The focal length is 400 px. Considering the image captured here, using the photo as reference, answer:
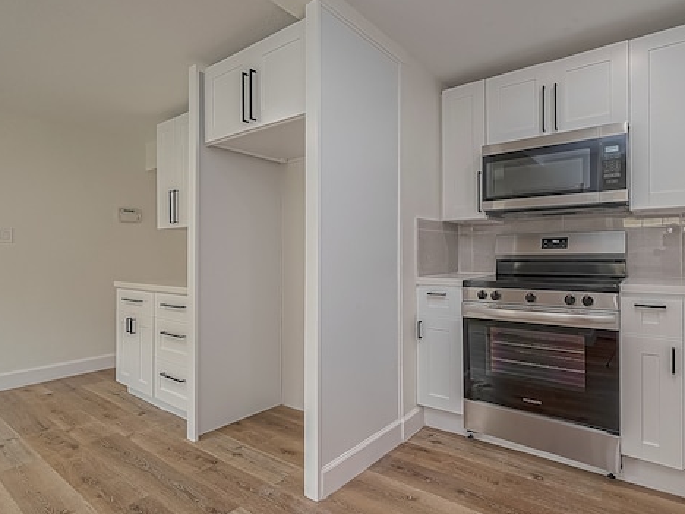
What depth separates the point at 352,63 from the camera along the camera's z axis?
202cm

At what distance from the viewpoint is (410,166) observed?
2.47m

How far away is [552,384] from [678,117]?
1497 mm

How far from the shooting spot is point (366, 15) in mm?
2031

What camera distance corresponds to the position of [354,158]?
2.05 meters

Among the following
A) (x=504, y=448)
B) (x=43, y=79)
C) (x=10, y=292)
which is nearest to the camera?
(x=504, y=448)

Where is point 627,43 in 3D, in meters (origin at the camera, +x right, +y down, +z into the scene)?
(1.51, -1.13, 1.97)

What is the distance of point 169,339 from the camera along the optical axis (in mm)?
3017

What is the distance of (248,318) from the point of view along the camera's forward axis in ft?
9.58

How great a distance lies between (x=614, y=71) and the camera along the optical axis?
79.3 inches

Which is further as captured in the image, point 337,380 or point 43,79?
point 43,79

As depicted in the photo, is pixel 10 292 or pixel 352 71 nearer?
pixel 352 71

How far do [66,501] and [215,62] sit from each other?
8.31 feet

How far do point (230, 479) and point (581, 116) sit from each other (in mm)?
2677

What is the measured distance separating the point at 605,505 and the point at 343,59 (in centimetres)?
238

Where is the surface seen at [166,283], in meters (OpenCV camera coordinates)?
(-1.38, 0.20, 3.35)

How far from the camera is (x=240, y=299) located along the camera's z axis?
2.87 meters

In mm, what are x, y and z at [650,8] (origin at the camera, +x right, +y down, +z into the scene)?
(1536, -1240, 1834)

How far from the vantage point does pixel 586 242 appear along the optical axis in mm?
2363

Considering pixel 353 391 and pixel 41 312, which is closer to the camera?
pixel 353 391

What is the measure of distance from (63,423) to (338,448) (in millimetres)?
2071

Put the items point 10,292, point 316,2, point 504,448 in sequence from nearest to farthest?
1. point 316,2
2. point 504,448
3. point 10,292

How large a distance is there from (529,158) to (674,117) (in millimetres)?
709
